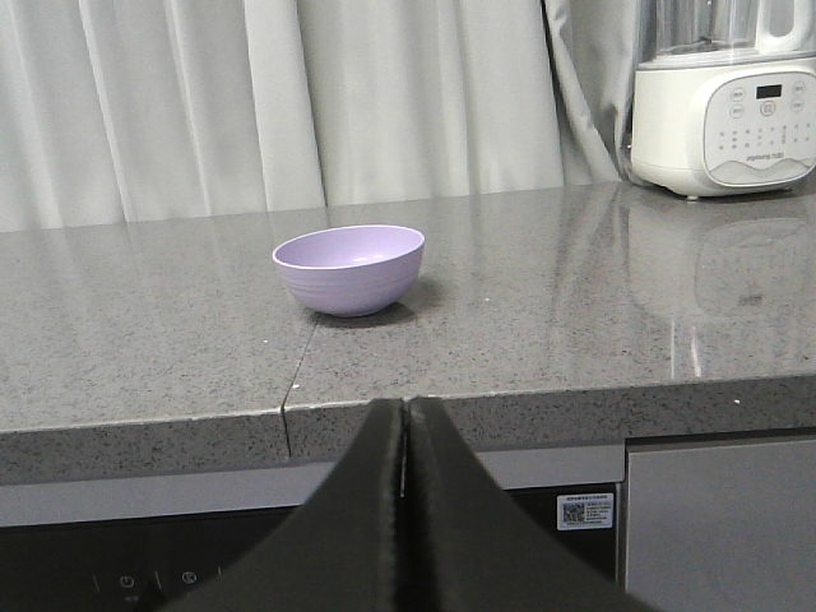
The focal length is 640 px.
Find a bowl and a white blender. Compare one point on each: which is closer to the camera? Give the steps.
Bowl: at (352, 270), depth ≈ 49.6 cm
White blender: at (723, 114), depth ≈ 75.7 cm
Comparison: 49.6 < 75.7
Closer to the camera: bowl
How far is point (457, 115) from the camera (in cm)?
98.5
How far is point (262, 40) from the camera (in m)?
0.94
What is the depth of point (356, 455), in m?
0.09
